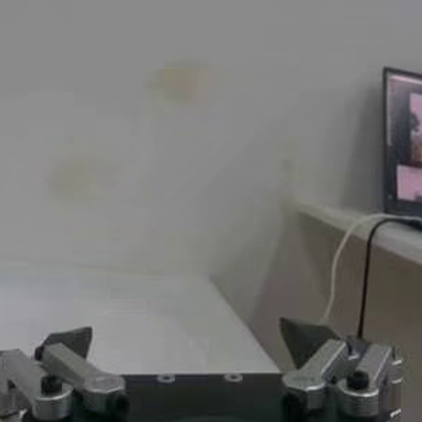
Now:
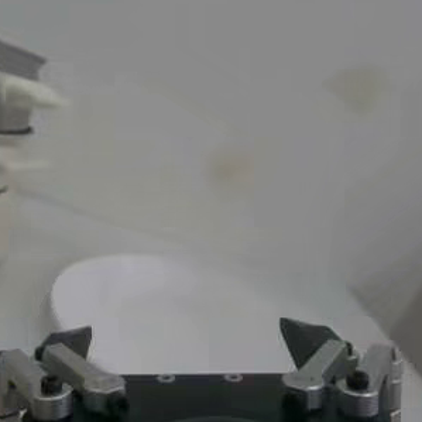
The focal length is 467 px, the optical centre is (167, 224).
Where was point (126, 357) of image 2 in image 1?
out of view
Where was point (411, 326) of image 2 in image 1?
[268, 300]
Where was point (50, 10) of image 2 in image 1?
out of view
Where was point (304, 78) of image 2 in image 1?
[125, 79]
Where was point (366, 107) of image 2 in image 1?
[189, 101]
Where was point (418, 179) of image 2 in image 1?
[248, 163]
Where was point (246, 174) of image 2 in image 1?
[85, 181]
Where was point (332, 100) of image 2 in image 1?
[156, 98]
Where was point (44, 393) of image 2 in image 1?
on the gripper
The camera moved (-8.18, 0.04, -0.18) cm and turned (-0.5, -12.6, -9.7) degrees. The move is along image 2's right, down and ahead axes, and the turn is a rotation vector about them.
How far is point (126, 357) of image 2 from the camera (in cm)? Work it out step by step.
Same point in image 1: out of view, so can't triangulate
Depth by eye ≈ 38.0 cm
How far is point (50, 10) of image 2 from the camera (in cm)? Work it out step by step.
Same point in image 1: out of view, so can't triangulate
Depth by eye ≈ 76.4 cm
